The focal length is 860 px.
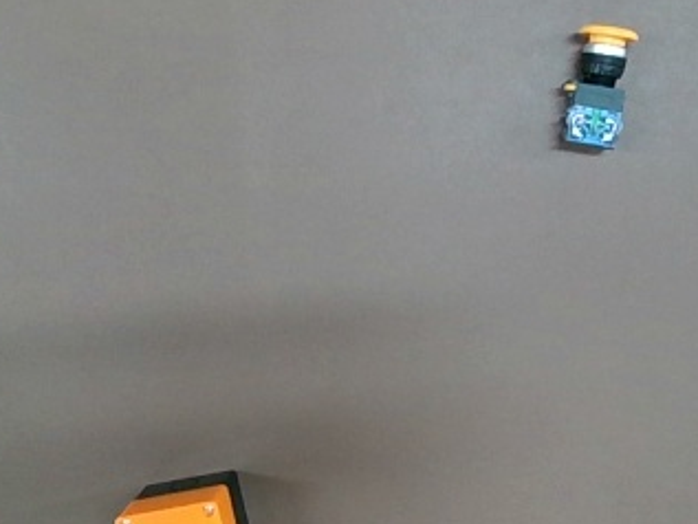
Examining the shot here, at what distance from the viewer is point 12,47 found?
23.95 inches

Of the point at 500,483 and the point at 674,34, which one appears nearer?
the point at 674,34

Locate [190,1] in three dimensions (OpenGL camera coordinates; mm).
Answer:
(-107, 178, -593)

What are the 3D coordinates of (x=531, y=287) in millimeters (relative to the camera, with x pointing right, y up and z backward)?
(128, -18, -591)

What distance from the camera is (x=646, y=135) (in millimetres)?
573

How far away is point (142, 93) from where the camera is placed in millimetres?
603

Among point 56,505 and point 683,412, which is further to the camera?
point 56,505

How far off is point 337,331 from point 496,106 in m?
0.19

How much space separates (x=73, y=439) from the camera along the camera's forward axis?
24.96 inches

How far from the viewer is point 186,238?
2.004 ft

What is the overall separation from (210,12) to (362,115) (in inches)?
4.92

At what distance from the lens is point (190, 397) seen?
2.043 ft

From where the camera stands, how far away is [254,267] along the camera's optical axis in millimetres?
608

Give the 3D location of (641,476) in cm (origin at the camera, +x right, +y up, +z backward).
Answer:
(21.2, -15.5, -59.8)

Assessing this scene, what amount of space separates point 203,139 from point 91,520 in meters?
0.29

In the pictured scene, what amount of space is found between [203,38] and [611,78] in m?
0.28

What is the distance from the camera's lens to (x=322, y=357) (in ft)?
2.00

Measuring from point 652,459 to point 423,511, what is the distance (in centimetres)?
17.0

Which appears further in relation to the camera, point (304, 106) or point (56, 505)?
point (56, 505)

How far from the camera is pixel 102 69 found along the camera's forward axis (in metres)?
0.60

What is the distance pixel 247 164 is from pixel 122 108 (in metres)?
0.10
